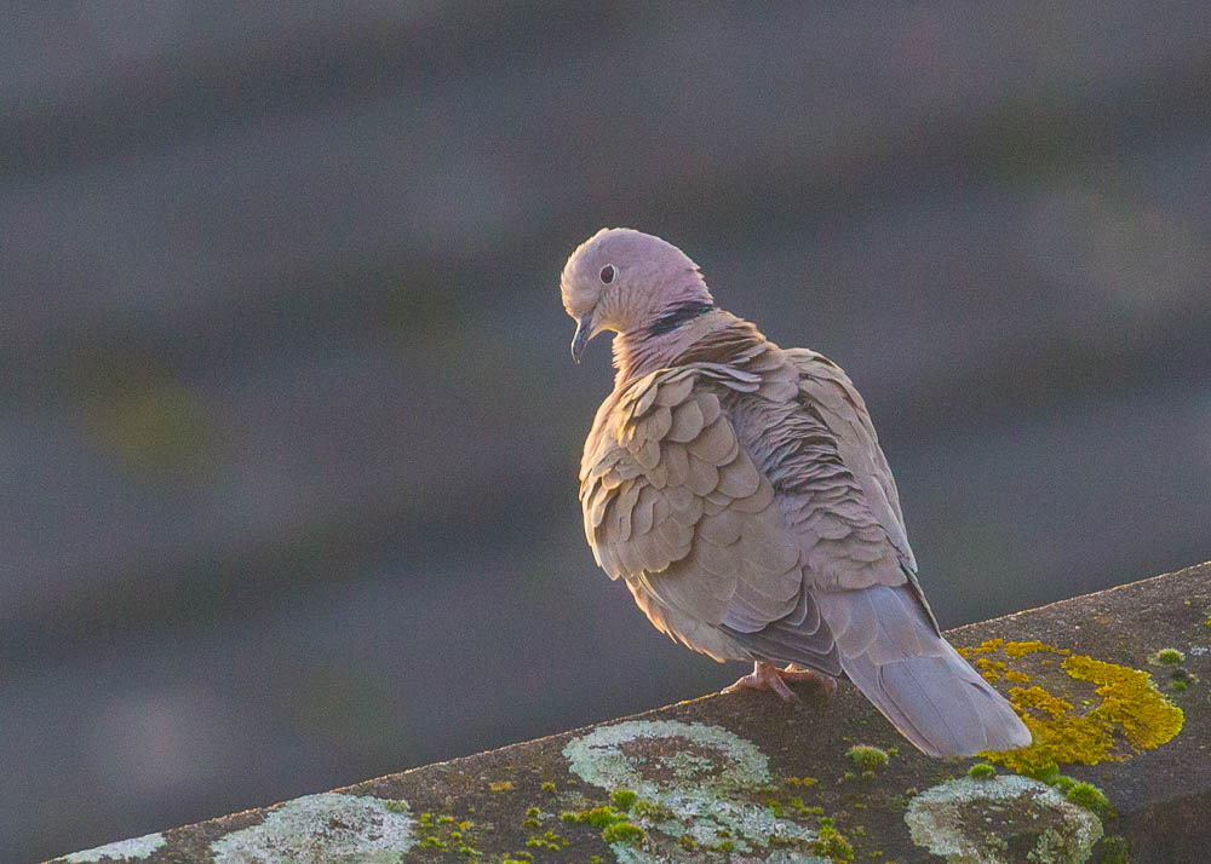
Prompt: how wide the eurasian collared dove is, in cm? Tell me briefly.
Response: Probably around 11.5 cm.

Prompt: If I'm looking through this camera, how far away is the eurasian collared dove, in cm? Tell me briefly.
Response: I'd say 79.6 cm.

